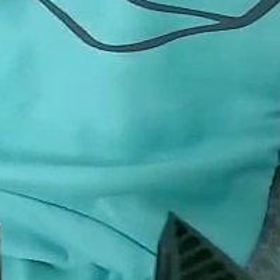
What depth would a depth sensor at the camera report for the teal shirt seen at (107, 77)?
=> About 21.2 centimetres.
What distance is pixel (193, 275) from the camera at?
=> It's 11.0 centimetres away.
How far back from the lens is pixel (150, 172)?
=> That's 21.9 centimetres.
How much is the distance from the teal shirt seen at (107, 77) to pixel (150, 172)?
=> 3.6 centimetres
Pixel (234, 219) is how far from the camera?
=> Somewhere near 23.3 centimetres.
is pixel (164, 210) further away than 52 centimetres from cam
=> No.
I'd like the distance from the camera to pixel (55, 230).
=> 22.5 centimetres from the camera.
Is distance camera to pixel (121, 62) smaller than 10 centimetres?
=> No.
